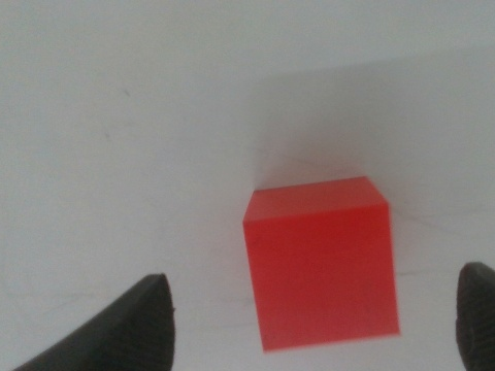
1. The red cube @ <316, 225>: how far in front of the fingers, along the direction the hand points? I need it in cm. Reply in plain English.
Along where the gripper points, the separation between its tips and the red cube @ <316, 225> is 2.1 cm.
